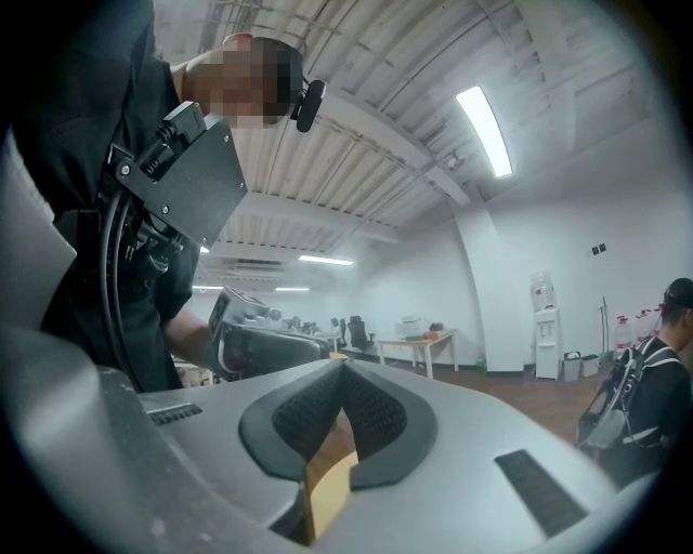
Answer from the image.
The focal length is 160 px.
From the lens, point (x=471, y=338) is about 3.1 m away.
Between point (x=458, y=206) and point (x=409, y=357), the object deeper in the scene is point (x=409, y=357).
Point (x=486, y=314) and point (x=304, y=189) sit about 4.5 m from each other.
